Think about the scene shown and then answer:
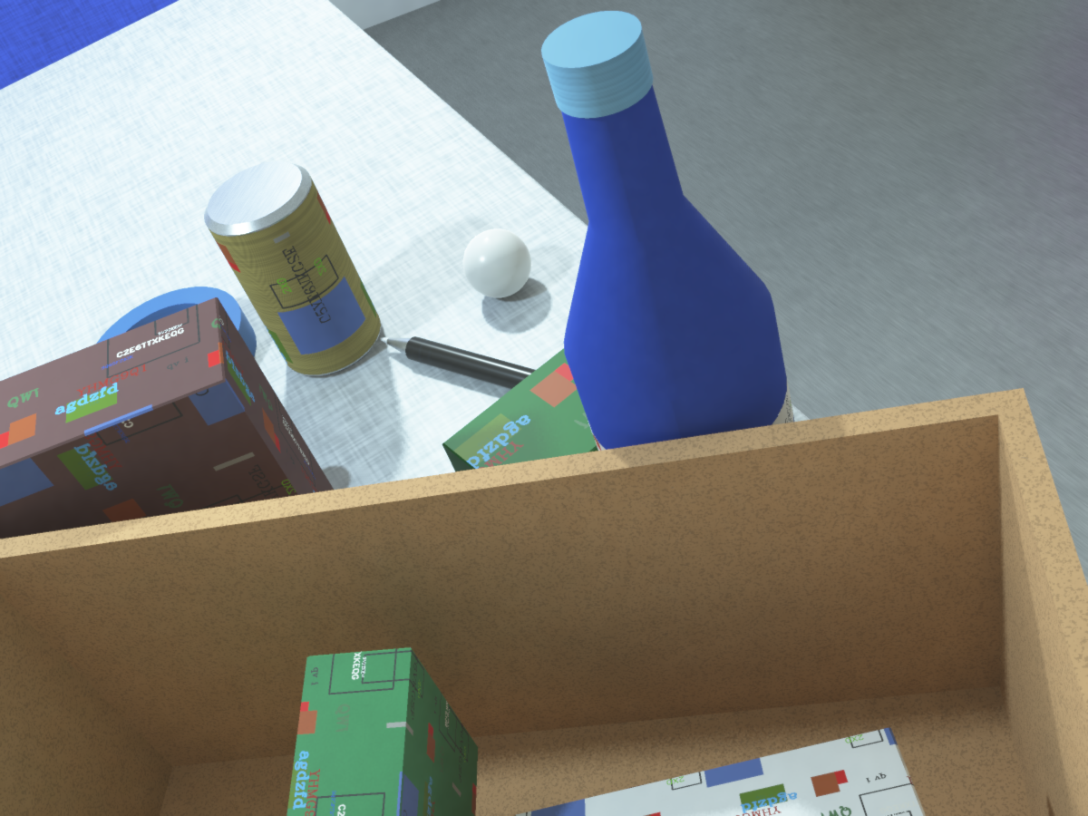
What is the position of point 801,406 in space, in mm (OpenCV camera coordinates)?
(344, -2, 1617)

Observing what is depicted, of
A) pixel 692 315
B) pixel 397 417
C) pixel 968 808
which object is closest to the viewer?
pixel 692 315

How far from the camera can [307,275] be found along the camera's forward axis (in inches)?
27.78

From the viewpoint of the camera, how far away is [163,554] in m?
0.46

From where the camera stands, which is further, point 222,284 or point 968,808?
point 222,284

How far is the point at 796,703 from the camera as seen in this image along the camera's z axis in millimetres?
518

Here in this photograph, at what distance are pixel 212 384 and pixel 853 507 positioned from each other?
0.799 feet

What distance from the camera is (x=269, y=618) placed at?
0.49 metres

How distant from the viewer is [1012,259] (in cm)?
170.1

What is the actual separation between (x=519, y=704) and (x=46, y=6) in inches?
37.84

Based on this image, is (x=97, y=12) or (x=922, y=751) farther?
(x=97, y=12)

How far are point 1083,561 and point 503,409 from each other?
3.274 ft

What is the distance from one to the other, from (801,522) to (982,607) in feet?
0.29

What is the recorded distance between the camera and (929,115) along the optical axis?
77.72 inches

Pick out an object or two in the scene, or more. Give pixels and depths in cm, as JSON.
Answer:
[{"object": "ball", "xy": [497, 263], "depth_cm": 73.7}]

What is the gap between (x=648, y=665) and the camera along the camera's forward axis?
1.646 feet

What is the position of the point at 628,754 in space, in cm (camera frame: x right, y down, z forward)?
(3.7, 15.0, 52.5)

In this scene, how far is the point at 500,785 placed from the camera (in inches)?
20.90
